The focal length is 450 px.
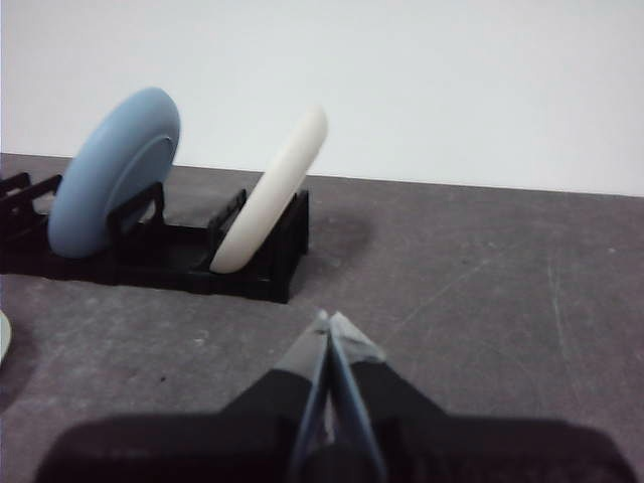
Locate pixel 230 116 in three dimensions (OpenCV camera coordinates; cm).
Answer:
(-17.6, -22.0, 80.5)

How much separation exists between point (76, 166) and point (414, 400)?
384 mm

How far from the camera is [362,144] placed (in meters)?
0.791

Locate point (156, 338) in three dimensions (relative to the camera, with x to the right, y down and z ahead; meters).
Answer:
(-0.150, 0.085, 0.395)

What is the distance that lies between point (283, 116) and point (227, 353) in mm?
517

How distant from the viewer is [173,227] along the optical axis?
55.5cm

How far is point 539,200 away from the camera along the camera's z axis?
72.1 cm

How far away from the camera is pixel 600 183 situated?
76.1 centimetres

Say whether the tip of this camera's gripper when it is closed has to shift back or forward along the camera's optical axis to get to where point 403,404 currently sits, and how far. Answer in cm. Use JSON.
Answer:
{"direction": "back", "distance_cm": 5.1}

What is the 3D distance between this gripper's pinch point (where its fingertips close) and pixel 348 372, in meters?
0.039

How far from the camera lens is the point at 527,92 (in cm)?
72.3

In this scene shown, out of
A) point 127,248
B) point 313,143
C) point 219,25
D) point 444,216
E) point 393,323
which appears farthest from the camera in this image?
point 219,25

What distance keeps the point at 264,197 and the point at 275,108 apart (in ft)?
1.531

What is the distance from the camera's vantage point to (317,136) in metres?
0.404

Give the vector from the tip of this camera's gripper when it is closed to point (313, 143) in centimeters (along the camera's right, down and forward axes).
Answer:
(-1.4, -11.1, 26.2)

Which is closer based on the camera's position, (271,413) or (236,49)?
(271,413)

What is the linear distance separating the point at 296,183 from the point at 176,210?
0.328 meters

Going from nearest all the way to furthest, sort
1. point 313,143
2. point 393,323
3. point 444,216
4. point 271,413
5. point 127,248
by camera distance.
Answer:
point 271,413 < point 313,143 < point 393,323 < point 127,248 < point 444,216

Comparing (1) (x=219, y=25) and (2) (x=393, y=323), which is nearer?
(2) (x=393, y=323)

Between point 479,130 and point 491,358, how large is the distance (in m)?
0.481

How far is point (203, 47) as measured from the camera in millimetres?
766

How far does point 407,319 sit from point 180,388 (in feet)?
0.680

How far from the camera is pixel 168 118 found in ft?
1.530

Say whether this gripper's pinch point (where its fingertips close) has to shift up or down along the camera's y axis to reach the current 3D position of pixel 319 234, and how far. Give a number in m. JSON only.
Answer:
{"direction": "up", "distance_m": 0.033}

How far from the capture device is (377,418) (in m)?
0.077

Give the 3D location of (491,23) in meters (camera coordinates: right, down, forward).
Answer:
(0.245, -0.329, 0.693)

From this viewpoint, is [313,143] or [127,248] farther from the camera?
[127,248]
